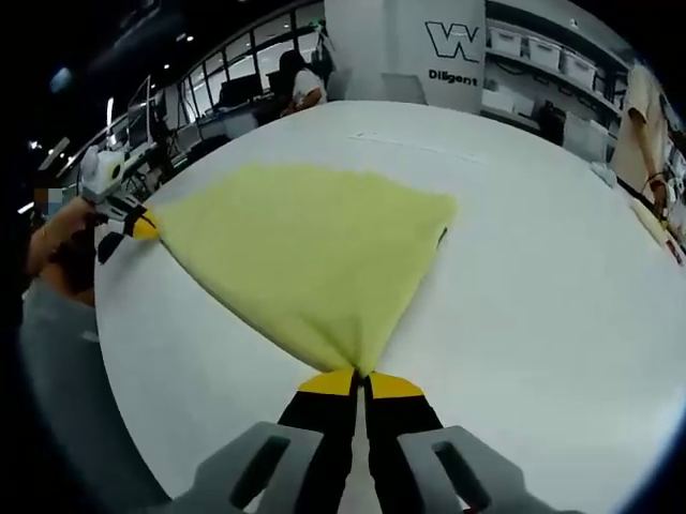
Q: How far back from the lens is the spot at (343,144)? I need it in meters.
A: 0.390 meters
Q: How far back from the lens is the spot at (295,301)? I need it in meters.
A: 0.156 meters
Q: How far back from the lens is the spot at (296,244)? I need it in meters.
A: 0.197 meters
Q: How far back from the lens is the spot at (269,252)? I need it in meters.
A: 0.194 meters
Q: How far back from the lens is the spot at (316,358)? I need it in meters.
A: 0.130 meters
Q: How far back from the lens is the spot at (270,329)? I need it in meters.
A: 0.146 meters
